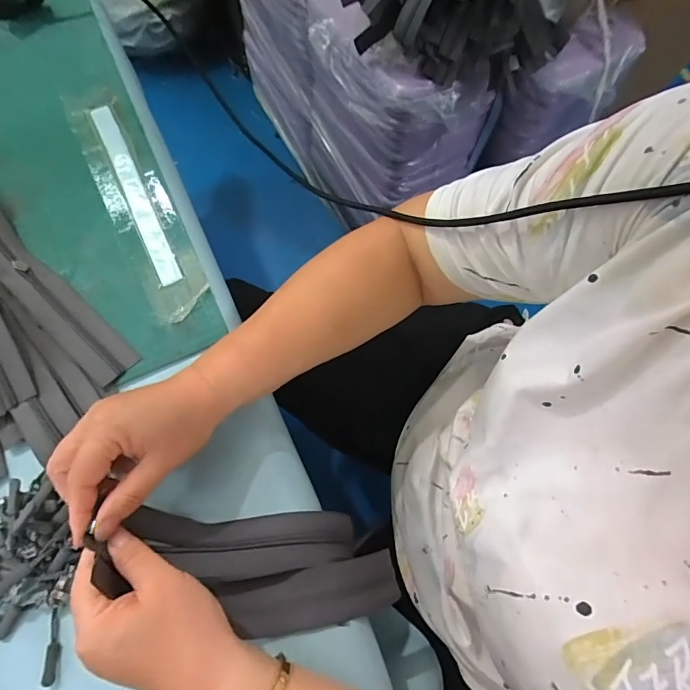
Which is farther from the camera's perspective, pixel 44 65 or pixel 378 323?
pixel 44 65

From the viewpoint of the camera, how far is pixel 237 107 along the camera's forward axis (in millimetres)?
1410

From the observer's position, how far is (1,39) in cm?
46.0

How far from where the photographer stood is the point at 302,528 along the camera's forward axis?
0.34m

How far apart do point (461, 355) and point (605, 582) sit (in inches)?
11.51

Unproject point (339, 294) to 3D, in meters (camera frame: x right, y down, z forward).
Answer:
(-0.005, -0.042, 0.363)

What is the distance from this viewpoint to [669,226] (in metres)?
0.21

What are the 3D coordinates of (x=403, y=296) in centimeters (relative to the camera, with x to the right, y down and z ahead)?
(5.1, -4.2, 37.9)

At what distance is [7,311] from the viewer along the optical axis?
0.36 meters

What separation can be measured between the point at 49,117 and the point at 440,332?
47.0 centimetres

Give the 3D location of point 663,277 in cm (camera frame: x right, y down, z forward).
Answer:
(15.7, -3.3, 21.6)

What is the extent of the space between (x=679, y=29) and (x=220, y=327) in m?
1.23

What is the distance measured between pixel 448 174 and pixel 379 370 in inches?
26.03

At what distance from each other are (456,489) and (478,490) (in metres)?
0.02

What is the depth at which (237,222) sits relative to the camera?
118.9cm

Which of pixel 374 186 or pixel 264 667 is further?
pixel 374 186

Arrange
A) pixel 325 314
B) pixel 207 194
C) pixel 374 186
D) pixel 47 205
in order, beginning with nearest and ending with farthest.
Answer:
pixel 325 314 < pixel 47 205 < pixel 374 186 < pixel 207 194

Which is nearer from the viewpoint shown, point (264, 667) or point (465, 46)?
point (264, 667)

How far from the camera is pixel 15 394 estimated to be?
34.7 cm

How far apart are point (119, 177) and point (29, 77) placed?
0.16m

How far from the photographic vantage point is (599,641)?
0.696ft

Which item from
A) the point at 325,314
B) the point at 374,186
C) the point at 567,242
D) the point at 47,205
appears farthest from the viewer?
the point at 374,186

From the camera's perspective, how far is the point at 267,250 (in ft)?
3.97
